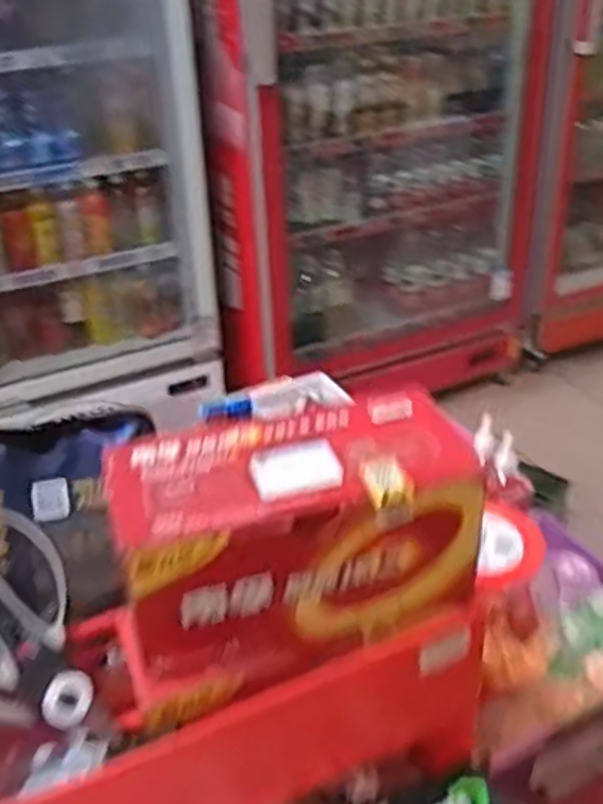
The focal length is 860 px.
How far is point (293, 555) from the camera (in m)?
0.421
